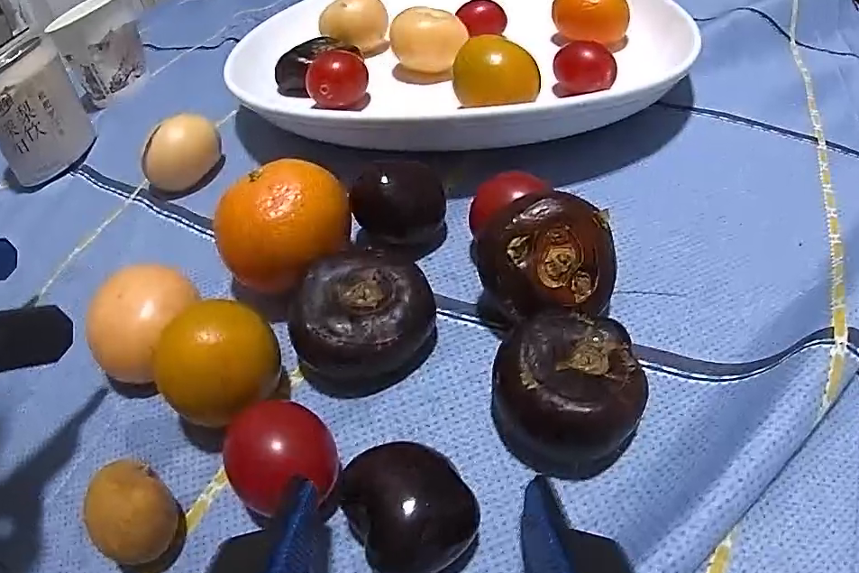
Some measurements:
### Find the depth of the white plate. (Unit: inches) No need to be exact. Just the number.
7

### Teleop here, how wide is the dark fruit at (406,502) so I can set the jaws in inches? No need to be exact. Just the number.
1

### How much distance separates the camera from the dark fruit at (406,502) in inches? No need to be exact. Just the number.
4

